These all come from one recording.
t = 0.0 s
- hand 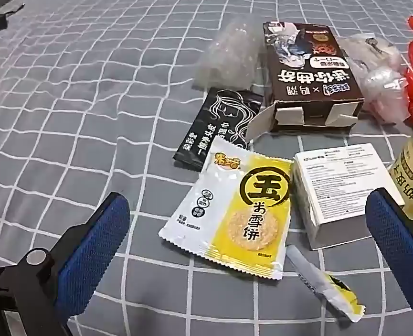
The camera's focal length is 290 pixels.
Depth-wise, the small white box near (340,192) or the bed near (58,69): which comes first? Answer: small white box
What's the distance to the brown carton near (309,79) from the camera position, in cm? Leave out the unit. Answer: 26.6
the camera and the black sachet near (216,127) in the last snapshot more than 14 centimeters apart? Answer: Yes.
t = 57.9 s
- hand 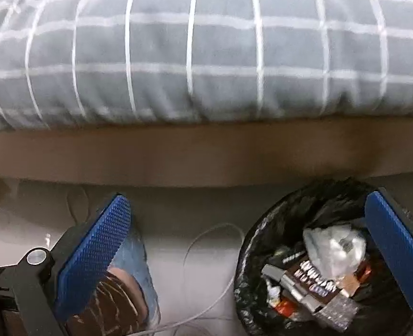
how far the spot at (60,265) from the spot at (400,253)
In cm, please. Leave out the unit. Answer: 10.2
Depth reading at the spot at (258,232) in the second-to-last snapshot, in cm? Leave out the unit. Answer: 21.2
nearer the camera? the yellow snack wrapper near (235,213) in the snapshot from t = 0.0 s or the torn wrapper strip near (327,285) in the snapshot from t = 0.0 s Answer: torn wrapper strip
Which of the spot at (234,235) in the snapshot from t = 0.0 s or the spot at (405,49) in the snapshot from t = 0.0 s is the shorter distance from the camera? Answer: spot at (234,235) in the snapshot from t = 0.0 s
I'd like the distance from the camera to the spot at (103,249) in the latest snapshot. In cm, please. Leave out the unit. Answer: 10.0
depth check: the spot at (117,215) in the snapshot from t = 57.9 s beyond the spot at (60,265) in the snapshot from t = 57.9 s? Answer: Yes.
